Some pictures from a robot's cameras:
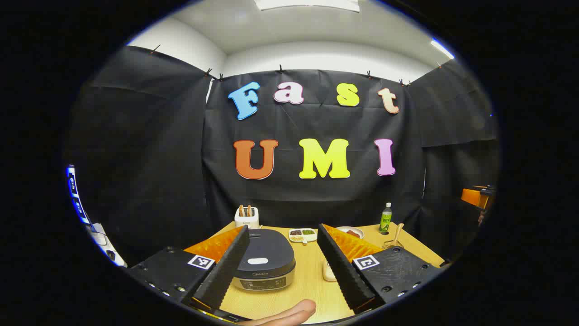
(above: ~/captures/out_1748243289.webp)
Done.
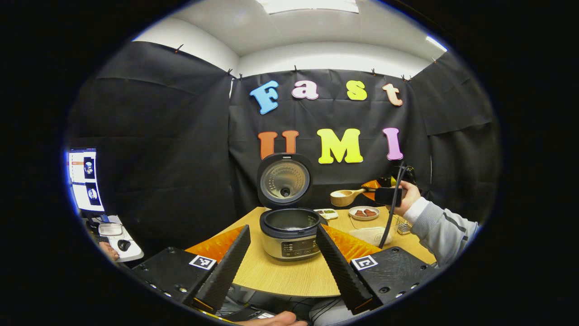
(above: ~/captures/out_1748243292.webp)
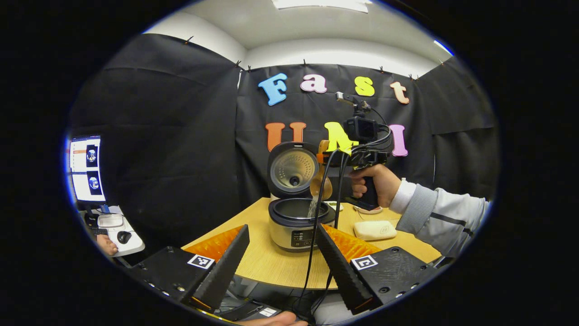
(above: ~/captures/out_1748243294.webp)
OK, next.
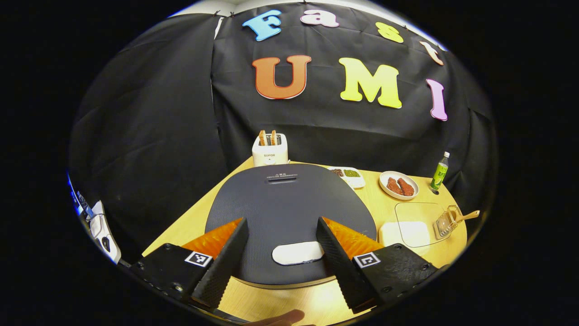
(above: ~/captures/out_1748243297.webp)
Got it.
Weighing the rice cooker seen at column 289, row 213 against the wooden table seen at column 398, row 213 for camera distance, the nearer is the rice cooker.
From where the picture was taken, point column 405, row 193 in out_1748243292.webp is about 31.3 cm away.
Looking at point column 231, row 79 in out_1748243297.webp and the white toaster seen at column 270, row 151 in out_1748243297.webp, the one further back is point column 231, row 79 in out_1748243297.webp.
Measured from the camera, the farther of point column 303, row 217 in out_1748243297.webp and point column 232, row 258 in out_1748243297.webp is point column 303, row 217 in out_1748243297.webp.
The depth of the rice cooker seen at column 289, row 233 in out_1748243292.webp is 37.2 cm.
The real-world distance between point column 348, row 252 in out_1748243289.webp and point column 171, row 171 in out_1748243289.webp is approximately 97.8 cm.
